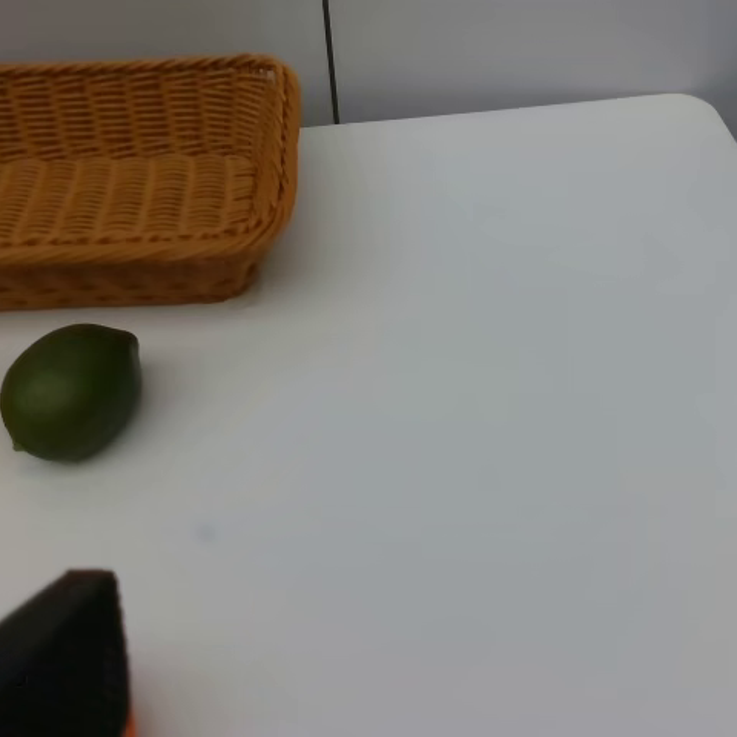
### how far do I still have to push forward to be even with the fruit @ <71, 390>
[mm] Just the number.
310

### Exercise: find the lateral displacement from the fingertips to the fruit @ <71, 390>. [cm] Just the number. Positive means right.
-16.9

